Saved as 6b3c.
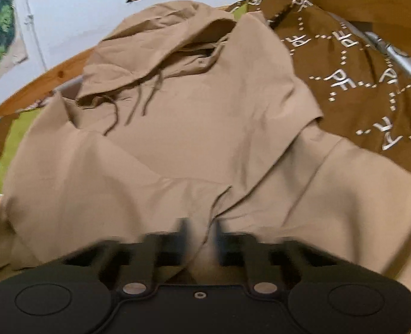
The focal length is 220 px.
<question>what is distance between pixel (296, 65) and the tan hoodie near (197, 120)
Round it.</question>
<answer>Looks like 0.14m.</answer>
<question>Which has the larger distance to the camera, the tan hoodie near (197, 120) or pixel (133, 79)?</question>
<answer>Pixel (133, 79) is the more distant one.</answer>
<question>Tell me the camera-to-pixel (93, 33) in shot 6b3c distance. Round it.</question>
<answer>0.45m from the camera.</answer>
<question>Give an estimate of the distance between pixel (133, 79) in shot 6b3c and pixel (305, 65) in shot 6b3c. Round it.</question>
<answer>Just about 0.29m.</answer>
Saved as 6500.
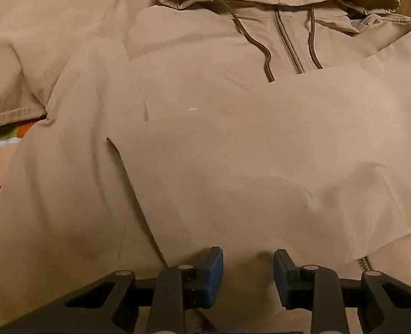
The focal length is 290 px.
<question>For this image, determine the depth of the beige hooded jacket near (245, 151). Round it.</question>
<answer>Estimated at 0.19m.</answer>
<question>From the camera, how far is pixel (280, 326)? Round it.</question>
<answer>Roughly 0.13m from the viewpoint.</answer>
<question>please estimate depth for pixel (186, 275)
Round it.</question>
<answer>Roughly 0.10m.</answer>
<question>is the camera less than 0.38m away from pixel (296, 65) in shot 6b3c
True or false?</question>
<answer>true</answer>
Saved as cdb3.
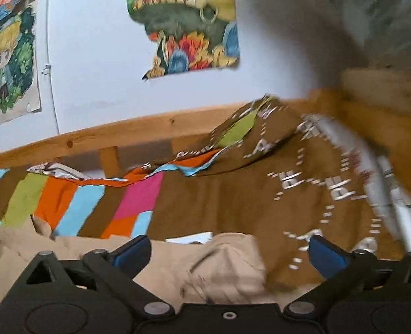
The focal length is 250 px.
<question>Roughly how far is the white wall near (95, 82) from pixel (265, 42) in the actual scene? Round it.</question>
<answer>roughly 0.43m</answer>
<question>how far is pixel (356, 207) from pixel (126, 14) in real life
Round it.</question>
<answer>That's roughly 0.63m.</answer>
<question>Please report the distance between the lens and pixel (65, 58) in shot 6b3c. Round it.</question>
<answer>Maybe 0.48m.</answer>
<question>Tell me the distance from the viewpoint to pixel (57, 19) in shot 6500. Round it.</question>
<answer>Close to 0.21m.</answer>
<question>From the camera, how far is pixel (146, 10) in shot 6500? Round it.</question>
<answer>Approximately 0.28m.</answer>
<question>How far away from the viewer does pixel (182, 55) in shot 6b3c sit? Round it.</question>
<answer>0.36m or so.</answer>
